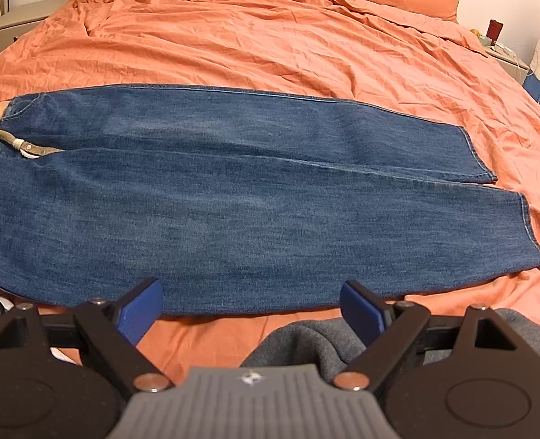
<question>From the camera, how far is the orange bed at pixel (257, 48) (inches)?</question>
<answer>Around 28.0 inches</answer>
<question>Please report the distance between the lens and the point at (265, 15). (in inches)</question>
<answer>Around 33.6 inches</answer>
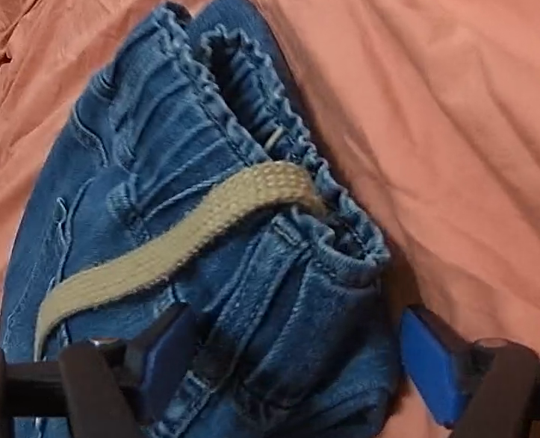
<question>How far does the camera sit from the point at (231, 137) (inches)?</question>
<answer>Around 6.6 inches</answer>
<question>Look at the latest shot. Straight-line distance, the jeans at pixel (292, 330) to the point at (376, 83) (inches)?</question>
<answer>Around 3.5 inches</answer>
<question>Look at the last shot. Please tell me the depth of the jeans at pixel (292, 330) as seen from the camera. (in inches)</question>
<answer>Around 5.0 inches</answer>
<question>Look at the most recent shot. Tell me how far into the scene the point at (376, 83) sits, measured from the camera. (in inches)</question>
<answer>Around 6.8 inches</answer>
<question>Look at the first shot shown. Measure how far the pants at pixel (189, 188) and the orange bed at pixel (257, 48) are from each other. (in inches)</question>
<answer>Around 18.7 inches</answer>
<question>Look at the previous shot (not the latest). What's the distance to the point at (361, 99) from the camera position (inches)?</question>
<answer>Around 23.9 inches</answer>
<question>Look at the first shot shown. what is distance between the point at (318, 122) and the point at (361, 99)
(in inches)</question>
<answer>Around 5.4 inches</answer>
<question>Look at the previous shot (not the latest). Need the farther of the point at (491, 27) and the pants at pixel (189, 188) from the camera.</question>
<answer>The point at (491, 27)</answer>
